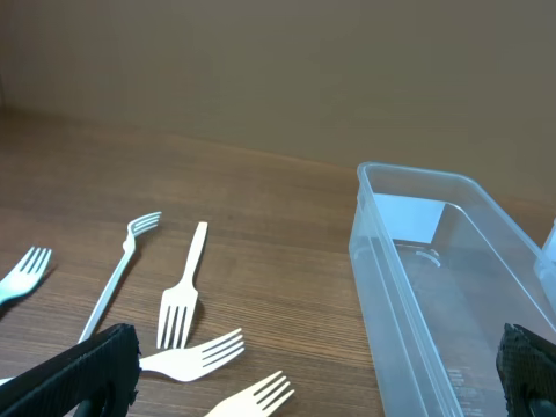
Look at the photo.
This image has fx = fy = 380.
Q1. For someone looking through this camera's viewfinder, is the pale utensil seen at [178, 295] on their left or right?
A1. left

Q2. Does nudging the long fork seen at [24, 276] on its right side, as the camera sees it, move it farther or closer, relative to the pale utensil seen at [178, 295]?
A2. farther

